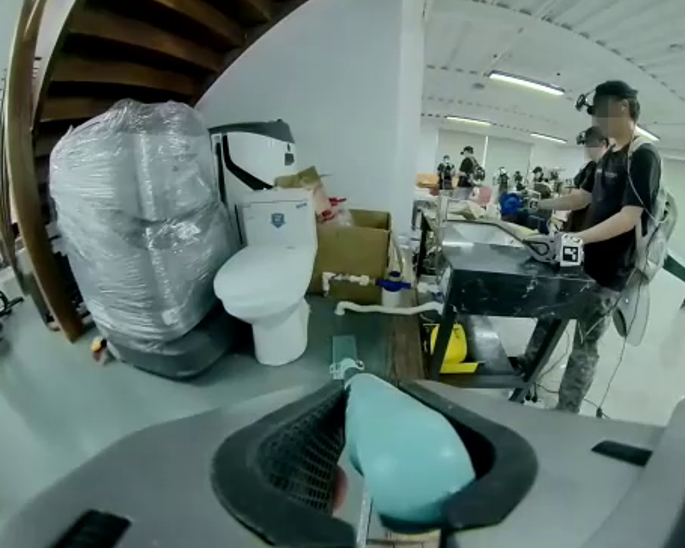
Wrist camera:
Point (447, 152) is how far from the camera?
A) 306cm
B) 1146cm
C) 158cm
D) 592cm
D
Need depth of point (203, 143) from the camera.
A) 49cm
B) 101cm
B
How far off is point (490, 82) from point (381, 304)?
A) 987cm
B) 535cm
B
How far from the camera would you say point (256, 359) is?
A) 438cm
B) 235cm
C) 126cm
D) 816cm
C
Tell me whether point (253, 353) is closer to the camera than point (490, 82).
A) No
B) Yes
B
